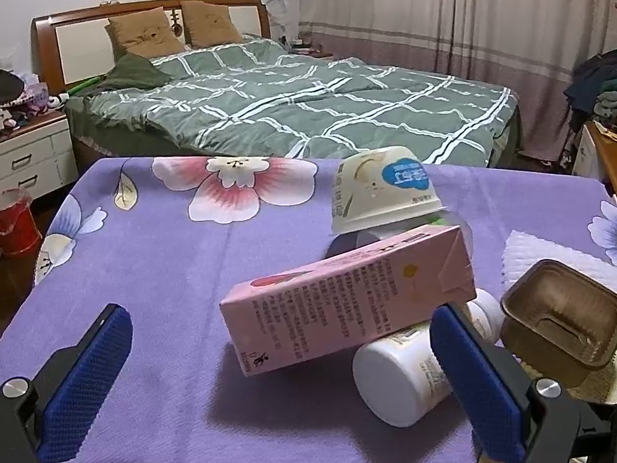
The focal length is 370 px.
Question: If this photo were cropped to just its left half, would most of the purple flowered cloth at [171, 445] survive the crop?
Answer: yes

Question: To drag the brown plastic tray at [562, 324] away from the centre of the photo, which way should it be pulled, right or left?
Answer: right

Question: If the image were rotated by two quarter turns, would the brown plastic tray at [562, 324] sit on the right or left?
Answer: left

Question: Would rotating the camera to the right push the purple flowered cloth at [171, 445] further from the centre of view?
Answer: yes

